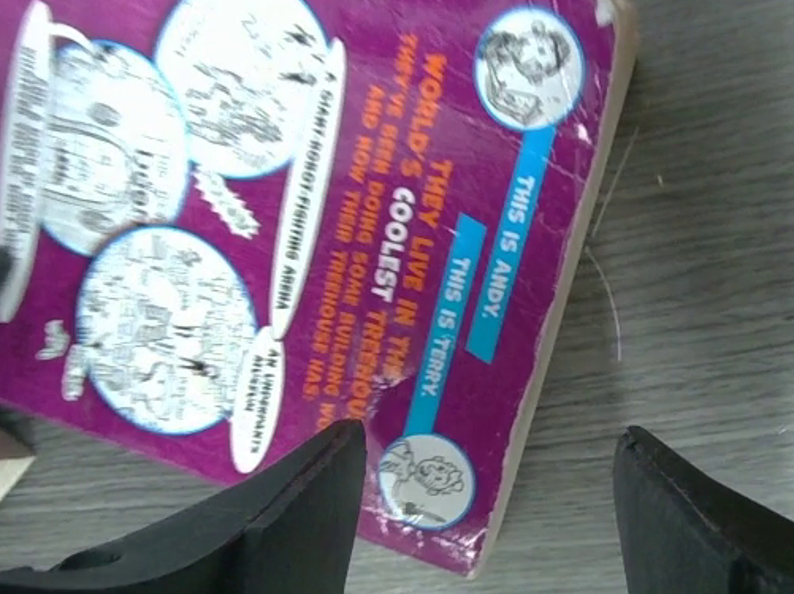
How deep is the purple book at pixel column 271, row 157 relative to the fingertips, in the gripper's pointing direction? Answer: 0.052 metres
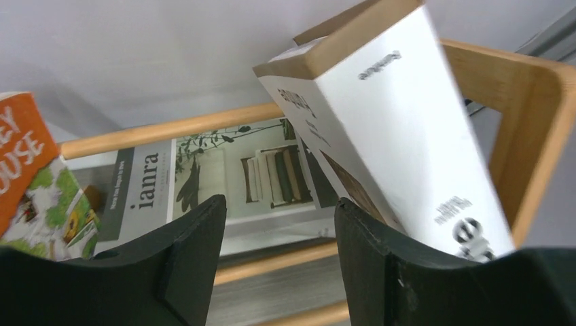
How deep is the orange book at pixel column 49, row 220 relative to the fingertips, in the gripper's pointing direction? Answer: 0.024 metres
